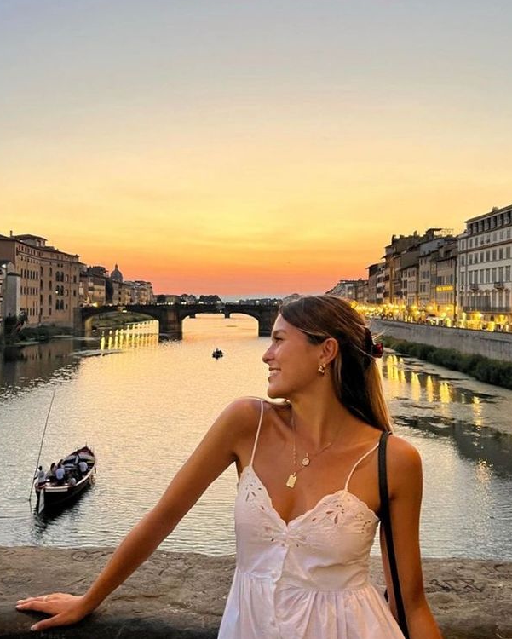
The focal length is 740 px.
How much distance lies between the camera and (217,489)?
16.3 m

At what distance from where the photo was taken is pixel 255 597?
1.36 meters

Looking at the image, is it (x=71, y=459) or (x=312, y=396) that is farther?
(x=71, y=459)

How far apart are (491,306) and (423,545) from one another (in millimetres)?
44869

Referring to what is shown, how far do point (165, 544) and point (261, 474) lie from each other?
11.4 m

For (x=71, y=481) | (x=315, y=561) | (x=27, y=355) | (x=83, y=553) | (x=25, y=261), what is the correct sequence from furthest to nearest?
(x=25, y=261)
(x=27, y=355)
(x=71, y=481)
(x=83, y=553)
(x=315, y=561)

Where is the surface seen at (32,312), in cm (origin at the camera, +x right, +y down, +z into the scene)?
(-2332, -75, 7766)

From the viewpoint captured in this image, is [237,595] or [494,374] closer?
[237,595]

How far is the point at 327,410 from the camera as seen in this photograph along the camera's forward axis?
157cm

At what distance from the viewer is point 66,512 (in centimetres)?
1505

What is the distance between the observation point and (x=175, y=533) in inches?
509

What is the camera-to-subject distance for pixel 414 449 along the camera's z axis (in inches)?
59.1

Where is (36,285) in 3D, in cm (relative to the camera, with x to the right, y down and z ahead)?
(-2341, -357, 7921)

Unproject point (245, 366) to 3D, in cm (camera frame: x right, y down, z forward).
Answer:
(-64, 298, 4665)

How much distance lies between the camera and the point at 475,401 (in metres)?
29.7

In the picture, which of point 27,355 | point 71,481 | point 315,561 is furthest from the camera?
point 27,355

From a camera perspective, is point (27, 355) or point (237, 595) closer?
point (237, 595)

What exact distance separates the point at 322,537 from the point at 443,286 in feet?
226

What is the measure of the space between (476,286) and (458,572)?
58581 mm

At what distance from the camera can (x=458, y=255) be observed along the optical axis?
2461 inches

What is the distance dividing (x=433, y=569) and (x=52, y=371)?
41.2 metres

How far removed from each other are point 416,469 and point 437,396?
102 feet

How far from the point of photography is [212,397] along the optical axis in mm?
31436
